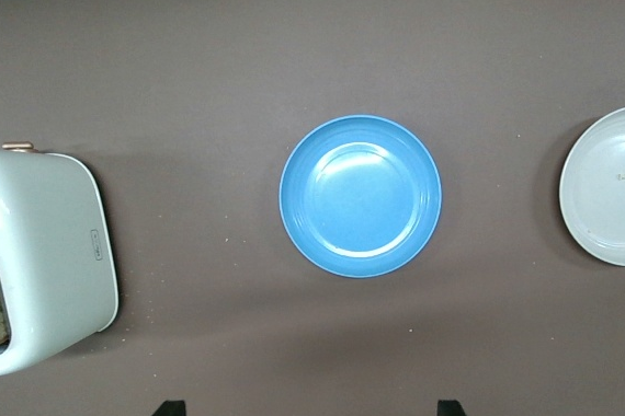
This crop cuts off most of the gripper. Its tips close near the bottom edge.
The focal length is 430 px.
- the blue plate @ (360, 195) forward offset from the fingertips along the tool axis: 38.4 centimetres.
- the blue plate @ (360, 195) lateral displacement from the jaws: Right: 3.4 centimetres.
